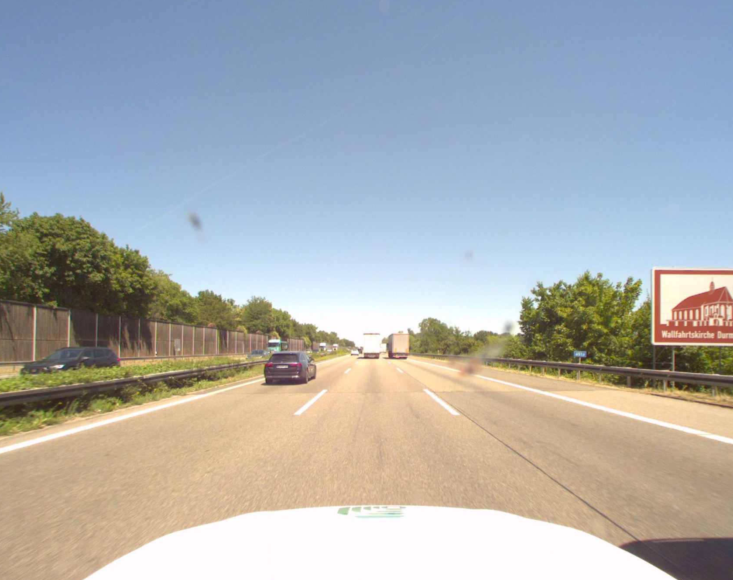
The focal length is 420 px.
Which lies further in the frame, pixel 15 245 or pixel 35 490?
pixel 15 245

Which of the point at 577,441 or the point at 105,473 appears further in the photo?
the point at 577,441

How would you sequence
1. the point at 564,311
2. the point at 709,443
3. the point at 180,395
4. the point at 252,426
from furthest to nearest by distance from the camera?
the point at 564,311, the point at 180,395, the point at 252,426, the point at 709,443

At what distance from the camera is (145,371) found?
14.3 metres

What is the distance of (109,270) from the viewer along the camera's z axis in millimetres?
43134

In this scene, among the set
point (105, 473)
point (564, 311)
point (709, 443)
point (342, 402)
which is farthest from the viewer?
point (564, 311)

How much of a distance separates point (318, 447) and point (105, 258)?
43788mm

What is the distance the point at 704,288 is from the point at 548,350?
18.0 meters

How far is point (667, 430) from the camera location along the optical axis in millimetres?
7358

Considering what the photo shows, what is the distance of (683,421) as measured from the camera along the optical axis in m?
8.23

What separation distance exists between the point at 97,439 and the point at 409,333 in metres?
58.0

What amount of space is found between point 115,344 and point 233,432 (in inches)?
1836

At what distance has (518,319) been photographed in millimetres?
41021

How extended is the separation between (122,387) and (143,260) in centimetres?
4233

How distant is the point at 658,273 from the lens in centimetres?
1561

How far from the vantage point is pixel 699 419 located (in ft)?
27.4

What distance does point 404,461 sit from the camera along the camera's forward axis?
17.9 ft

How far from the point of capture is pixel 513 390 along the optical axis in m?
14.7

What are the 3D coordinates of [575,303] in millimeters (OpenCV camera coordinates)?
(14809, 1049, 30077)

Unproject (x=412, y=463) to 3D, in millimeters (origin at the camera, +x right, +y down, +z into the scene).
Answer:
(610, 2279, 5386)

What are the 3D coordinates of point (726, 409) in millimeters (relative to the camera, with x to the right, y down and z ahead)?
(8463, 2781, 9679)

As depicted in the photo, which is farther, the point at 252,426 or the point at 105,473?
the point at 252,426

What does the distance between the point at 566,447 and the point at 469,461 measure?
180 centimetres
